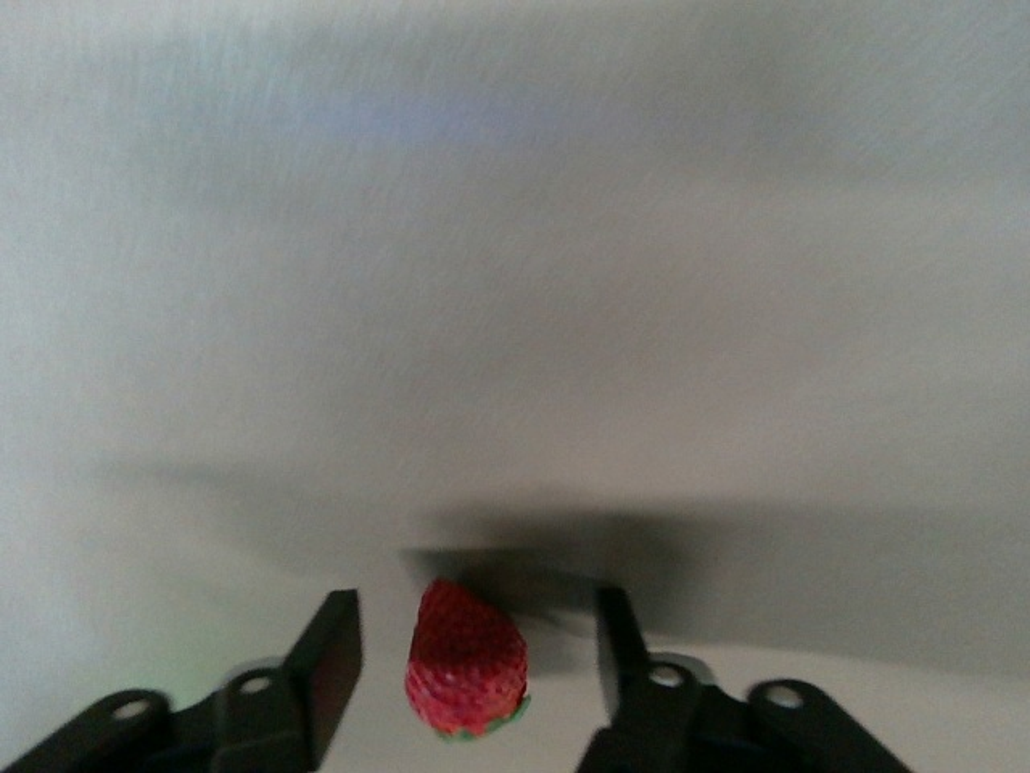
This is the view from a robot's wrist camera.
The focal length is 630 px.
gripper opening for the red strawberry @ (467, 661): 2.9 cm
